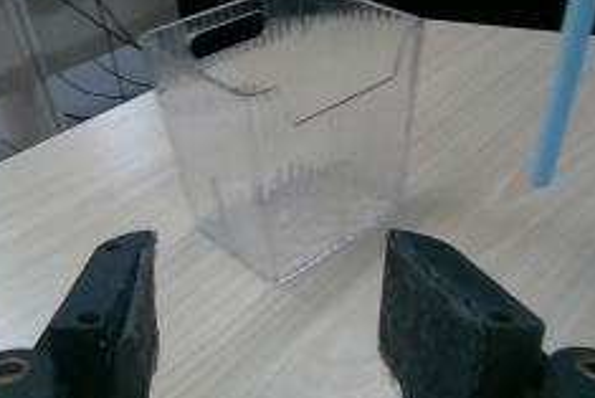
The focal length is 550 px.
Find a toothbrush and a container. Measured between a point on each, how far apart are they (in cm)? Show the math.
Toothbrush: pixel (588, 3), depth ≈ 18.4 cm
Container: pixel (282, 69), depth ≈ 32.5 cm
Offset in the image plane ≈ 9.1 cm
Depth offset = 32.5 − 18.4 = 14.1 cm
Distance = √(offset in the image plane² + depth offset²) = √(9.1² + 14.1²) = 16.8 cm
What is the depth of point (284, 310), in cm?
26.6
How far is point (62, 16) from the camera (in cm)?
147.0
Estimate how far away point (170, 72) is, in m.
0.250
